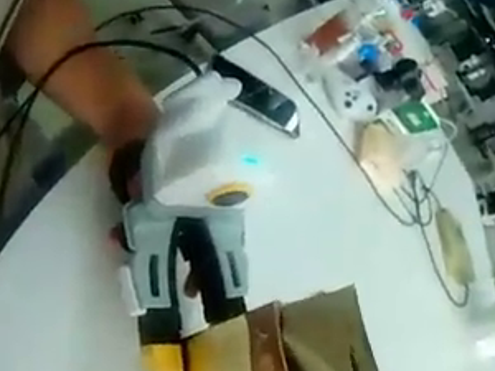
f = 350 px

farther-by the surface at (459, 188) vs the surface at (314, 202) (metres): 0.753
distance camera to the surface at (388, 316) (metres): 0.471
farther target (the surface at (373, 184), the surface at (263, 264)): surface at (373, 184)
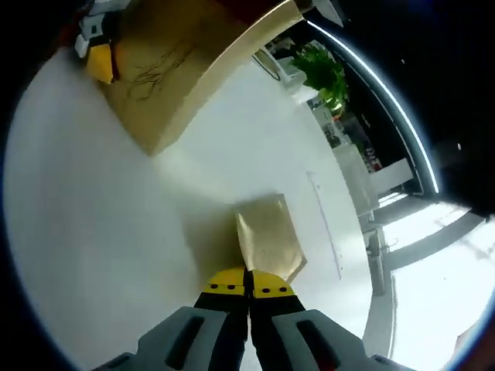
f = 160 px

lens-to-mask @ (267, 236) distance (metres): 0.178
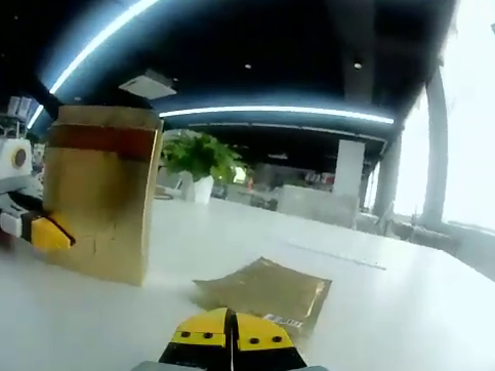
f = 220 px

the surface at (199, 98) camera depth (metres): 4.500
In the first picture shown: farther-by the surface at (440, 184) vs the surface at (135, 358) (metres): 0.785
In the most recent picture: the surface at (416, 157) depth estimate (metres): 2.614
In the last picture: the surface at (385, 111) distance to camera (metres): 3.518
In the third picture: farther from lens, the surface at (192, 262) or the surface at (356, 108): surface at (356, 108)
